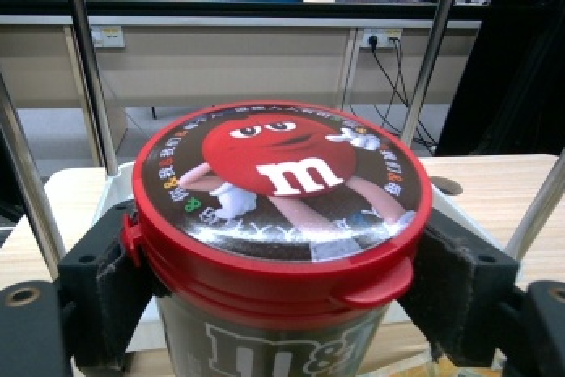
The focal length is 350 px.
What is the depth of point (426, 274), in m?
0.081
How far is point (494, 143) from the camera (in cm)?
134.1
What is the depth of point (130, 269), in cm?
8.0
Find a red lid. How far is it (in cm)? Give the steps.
Location: (284, 198)
Edges: (133, 182), (419, 232)
Apparent size = √((419 - 133)² + (232 - 182)²) = 290 px
Physical size ≈ 5.6 cm
Distance = focal length · physical size / apparent size = 350 · 5.6 / 290 = 6.8 cm
